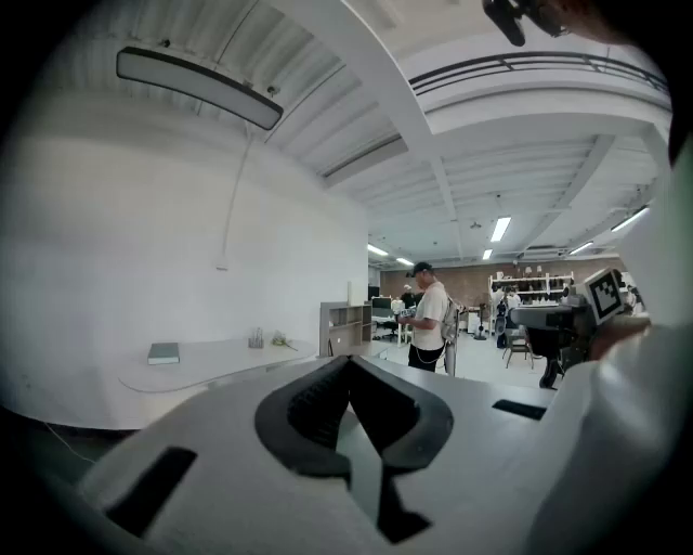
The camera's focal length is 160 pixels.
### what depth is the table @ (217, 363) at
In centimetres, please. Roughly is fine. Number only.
67

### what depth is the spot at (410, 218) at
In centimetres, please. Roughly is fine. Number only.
300

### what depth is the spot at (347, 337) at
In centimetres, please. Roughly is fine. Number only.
214

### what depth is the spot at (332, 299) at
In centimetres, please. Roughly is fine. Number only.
196

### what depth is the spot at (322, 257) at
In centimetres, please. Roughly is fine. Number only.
186

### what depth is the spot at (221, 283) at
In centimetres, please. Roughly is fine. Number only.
104

